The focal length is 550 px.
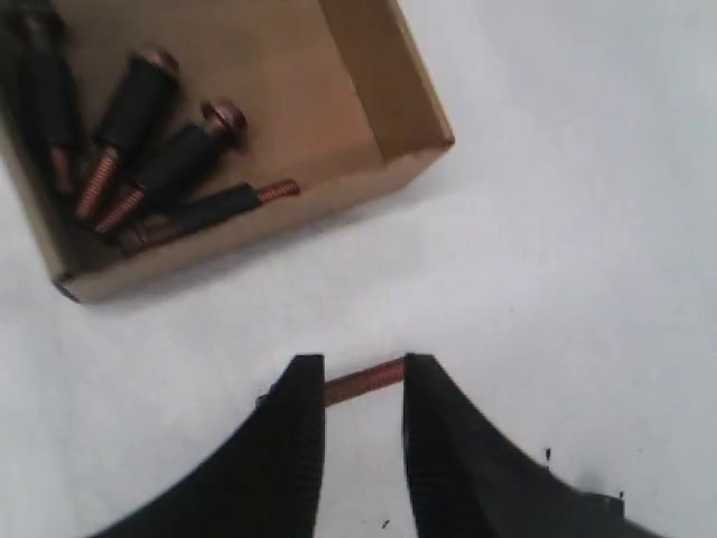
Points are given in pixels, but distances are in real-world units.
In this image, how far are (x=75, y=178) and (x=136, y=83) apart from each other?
0.04 meters

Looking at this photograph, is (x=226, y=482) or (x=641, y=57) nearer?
(x=226, y=482)

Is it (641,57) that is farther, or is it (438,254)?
(641,57)

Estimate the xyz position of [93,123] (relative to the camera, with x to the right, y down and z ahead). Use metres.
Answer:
(-0.086, -0.039, 0.180)

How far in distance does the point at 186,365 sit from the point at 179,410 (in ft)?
0.05

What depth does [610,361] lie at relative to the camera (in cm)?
24.0

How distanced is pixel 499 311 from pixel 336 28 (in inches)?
5.04

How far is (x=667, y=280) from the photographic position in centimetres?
25.7

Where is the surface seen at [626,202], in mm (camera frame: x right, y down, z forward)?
(122, -20, 255)

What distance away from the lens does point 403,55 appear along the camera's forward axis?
18.4 centimetres

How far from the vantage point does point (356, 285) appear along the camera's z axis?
20.6 centimetres

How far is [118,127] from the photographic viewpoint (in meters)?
0.17

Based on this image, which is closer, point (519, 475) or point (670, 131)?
point (519, 475)

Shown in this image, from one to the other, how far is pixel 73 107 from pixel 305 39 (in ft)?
0.28

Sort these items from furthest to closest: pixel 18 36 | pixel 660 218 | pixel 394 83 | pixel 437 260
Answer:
1. pixel 660 218
2. pixel 437 260
3. pixel 394 83
4. pixel 18 36

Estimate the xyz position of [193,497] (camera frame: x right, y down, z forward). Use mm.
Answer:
(-20, 30, 67)

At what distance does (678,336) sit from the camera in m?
0.26

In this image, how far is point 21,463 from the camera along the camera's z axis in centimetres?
16.4

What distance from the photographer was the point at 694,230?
0.27 meters

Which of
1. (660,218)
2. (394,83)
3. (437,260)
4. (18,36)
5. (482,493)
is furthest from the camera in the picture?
(660,218)

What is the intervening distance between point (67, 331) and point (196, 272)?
4.2cm

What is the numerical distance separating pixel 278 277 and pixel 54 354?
0.238ft

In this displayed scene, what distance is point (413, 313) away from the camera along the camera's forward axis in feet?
0.70
